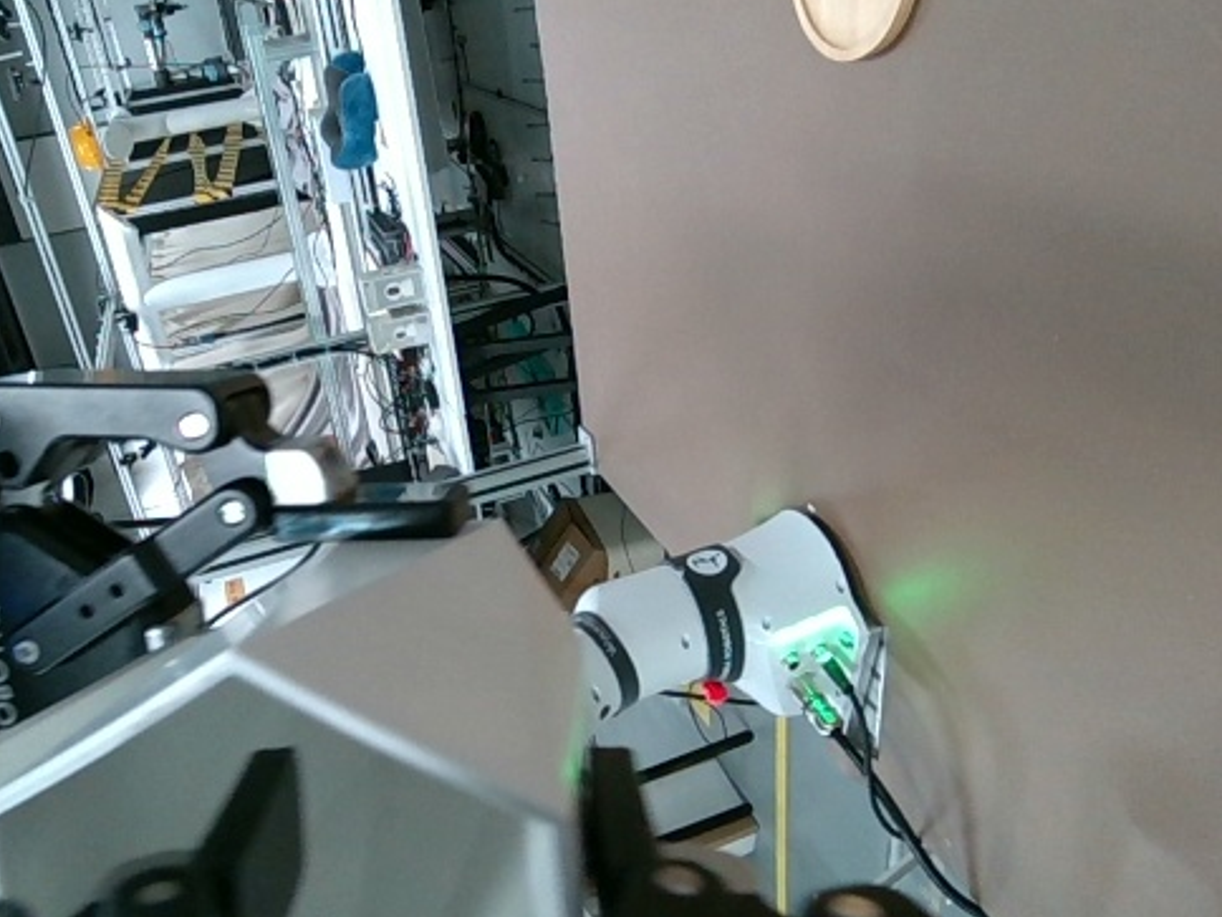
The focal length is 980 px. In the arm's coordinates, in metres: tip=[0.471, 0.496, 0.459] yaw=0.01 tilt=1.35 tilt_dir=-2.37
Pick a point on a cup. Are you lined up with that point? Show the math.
Cup: pixel (321, 761)
Where the gripper would land if lowered vertically: (439, 794)
Offset right in the picture ≈ -0.008 m
Offset up in the picture ≈ 0.007 m
Picture right, in the arm's axes = (cos(yaw), sin(yaw)) = (cos(0.01), sin(0.01)) = (1.000, 0.010)
Picture up, in the arm's axes = (-sin(yaw), cos(yaw)) = (-0.010, 1.000)
Move = offset right × picture right + offset up × picture up = -0.008 × (1.000, 0.010) + 0.007 × (-0.010, 1.000) = (-0.008, 0.007) m
New position = tip + move = (0.471, 0.496) + (-0.008, 0.007) = (0.463, 0.503) m
Distance to move = √((-0.008)² + 0.007²) = 0.011 m
Lined up (within 0.02 m)? 0.011 < 0.02, so yes
